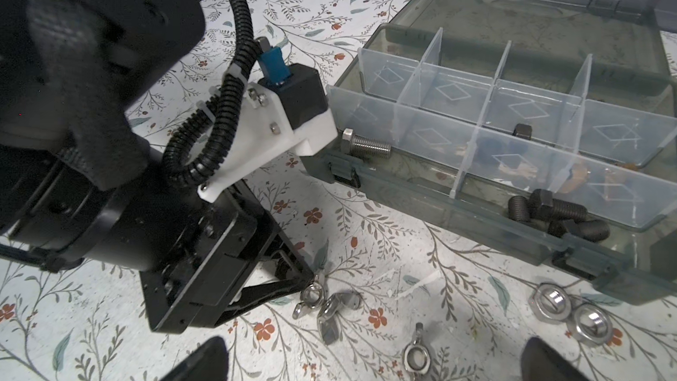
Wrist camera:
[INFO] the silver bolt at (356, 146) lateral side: Left
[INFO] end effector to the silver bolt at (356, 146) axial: 22.0 cm
